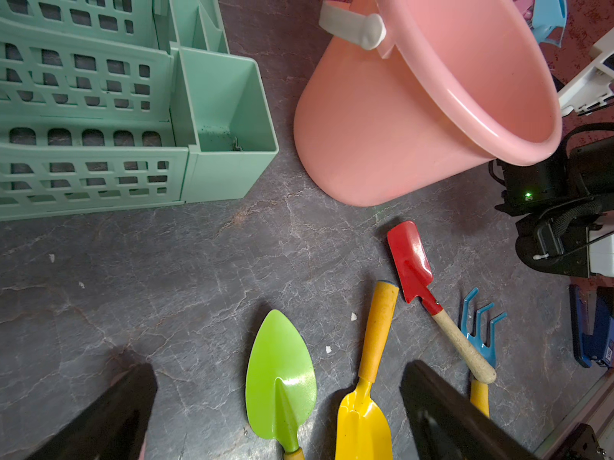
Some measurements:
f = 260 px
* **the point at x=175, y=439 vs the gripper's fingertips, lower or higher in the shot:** lower
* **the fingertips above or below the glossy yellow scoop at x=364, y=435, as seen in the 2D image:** above
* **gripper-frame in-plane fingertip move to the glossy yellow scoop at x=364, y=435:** right by 8.7 cm, then down by 20.6 cm
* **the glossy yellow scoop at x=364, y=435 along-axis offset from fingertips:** 8.3 cm
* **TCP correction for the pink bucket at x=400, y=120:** right by 9.2 cm, then up by 6.8 cm
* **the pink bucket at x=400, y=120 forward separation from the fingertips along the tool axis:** 14.5 cm
